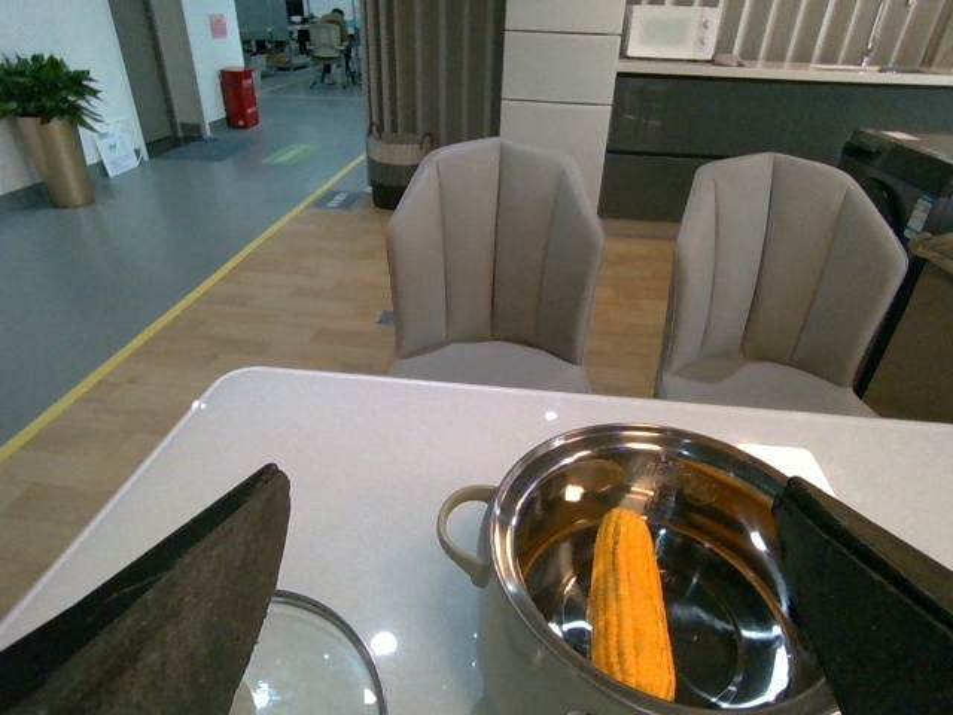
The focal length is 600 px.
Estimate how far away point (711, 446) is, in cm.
46.2
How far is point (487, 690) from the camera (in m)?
0.424
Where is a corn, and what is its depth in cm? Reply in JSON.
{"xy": [627, 607], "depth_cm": 38.4}
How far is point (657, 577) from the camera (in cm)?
41.7
